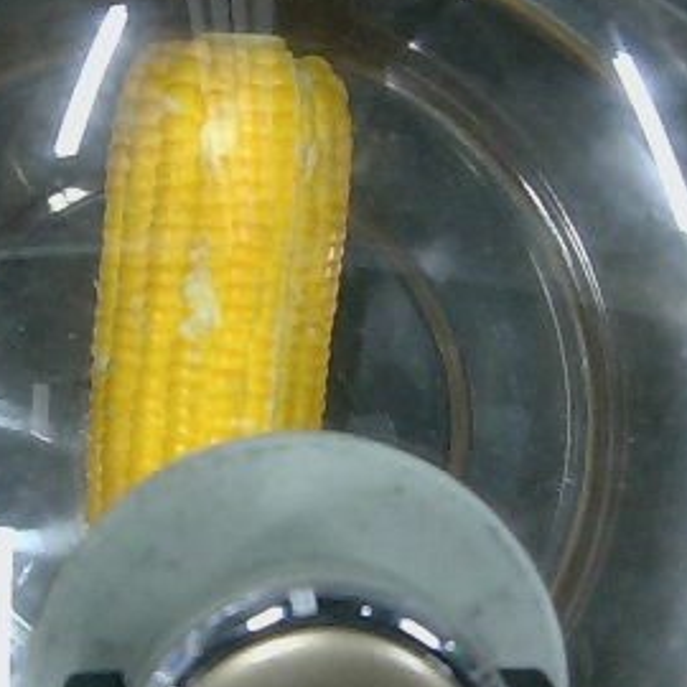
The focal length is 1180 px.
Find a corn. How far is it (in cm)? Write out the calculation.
Pixel: (230, 148)
Edges: (99, 271), (335, 291)
Apparent size = √((335 - 99)² + (291 - 271)²) = 237 px
Real size ≈ 4.9 cm
Distance = focal length · real size / apparent size = 1180 · 4.9 / 237 = 24.4 cm
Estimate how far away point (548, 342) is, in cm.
27.3
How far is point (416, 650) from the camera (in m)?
0.129
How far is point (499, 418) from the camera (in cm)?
28.3
